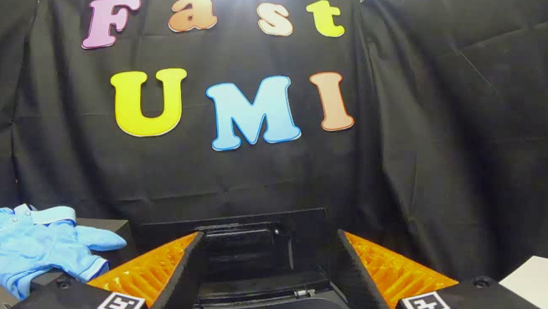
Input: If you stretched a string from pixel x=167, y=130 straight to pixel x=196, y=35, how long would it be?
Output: 49.9 cm
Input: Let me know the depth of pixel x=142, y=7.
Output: 101.2 cm
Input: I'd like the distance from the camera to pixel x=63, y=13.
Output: 86.5 cm
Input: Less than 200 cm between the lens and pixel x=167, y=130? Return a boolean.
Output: True
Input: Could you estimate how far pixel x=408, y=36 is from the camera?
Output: 102.1 cm
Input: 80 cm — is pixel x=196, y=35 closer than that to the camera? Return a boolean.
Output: False
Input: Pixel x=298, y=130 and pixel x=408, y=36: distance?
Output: 71.2 cm
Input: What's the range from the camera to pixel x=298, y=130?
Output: 104.0 cm
